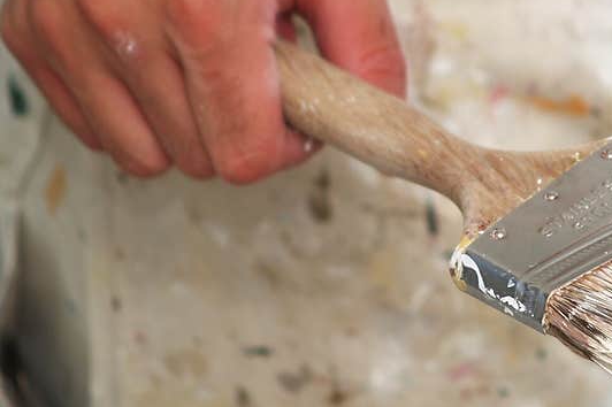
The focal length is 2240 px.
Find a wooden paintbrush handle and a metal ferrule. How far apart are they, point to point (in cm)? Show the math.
Wooden paintbrush handle: at (412, 139), depth: about 67.5 cm
Metal ferrule: at (581, 227), depth: about 63.5 cm
Difference in the image plane: about 5.6 cm
Depth difference = 67.5 - 63.5 = 4.0 cm
Distance = sqrt(difference in the image plane^2 + depth difference^2) = sqrt(5.6^2 + 4.0^2) = 6.9 cm
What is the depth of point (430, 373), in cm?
78.5
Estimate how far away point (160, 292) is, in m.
0.80
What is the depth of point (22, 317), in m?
0.84
